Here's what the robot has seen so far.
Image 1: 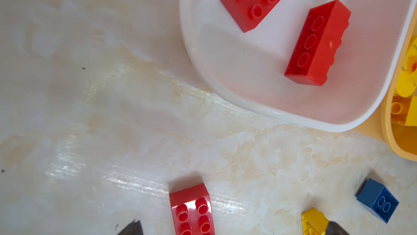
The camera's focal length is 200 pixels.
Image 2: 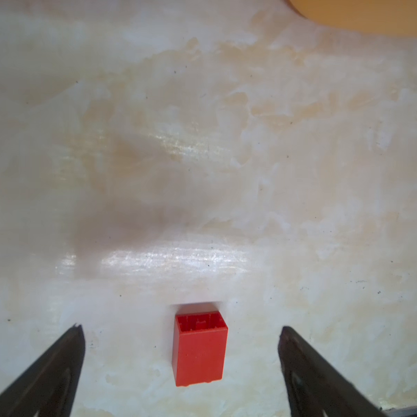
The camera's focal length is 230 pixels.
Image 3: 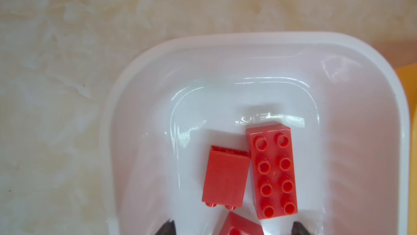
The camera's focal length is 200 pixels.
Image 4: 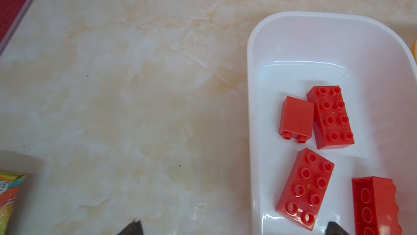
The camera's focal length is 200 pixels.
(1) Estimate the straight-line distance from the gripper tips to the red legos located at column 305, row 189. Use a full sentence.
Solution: The straight-line distance between the gripper tips and the red legos located at column 305, row 189 is 0.123m.
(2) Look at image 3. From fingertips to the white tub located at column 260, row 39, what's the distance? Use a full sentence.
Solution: The gap from the gripper tips to the white tub located at column 260, row 39 is around 0.087m.
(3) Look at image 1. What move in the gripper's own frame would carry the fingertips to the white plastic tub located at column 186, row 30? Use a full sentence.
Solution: I can touch the white plastic tub located at column 186, row 30 with my fingertips by moving 0.021m to the left, 0.077m up and 0.044m forward.
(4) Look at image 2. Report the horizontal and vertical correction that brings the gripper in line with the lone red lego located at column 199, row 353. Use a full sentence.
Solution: The in-plane displacement between the gripper axis and the lone red lego located at column 199, row 353 amounts to 0.012m to the right and 0.057m down.
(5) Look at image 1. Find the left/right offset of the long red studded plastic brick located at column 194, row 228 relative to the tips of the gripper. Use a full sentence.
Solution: To be in line with the long red studded plastic brick located at column 194, row 228, the fingertips should slide 0.031m to the left.
